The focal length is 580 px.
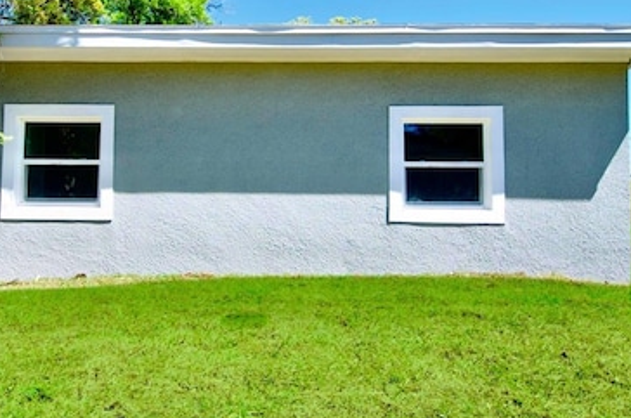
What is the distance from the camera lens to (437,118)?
23.7ft

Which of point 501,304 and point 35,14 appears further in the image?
point 35,14

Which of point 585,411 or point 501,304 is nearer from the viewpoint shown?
point 585,411

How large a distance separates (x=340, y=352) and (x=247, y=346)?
65cm

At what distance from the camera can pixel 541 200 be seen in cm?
730

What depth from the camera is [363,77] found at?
7149 millimetres

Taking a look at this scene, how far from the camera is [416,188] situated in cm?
742

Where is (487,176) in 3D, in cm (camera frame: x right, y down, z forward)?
(205, -42, 729)

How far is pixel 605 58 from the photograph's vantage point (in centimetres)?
711

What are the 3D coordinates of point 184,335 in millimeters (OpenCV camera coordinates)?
(-981, 934, 4328)

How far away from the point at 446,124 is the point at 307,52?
1.98 meters

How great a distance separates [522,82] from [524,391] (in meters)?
4.64

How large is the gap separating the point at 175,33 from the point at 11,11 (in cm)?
1439

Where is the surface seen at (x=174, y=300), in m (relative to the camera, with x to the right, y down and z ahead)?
(-1.34, 0.86, 5.44)

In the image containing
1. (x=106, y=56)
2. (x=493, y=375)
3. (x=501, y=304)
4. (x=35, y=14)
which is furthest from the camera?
(x=35, y=14)

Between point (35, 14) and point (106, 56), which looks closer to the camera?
point (106, 56)

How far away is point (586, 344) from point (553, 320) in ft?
1.90

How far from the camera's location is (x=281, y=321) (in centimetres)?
477

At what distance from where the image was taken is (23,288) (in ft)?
20.2

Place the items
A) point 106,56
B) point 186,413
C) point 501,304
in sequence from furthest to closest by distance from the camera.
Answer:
point 106,56 → point 501,304 → point 186,413

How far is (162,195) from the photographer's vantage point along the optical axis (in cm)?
703

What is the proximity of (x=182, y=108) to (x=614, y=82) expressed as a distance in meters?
5.19

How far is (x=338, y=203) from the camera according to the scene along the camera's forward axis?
7.16m
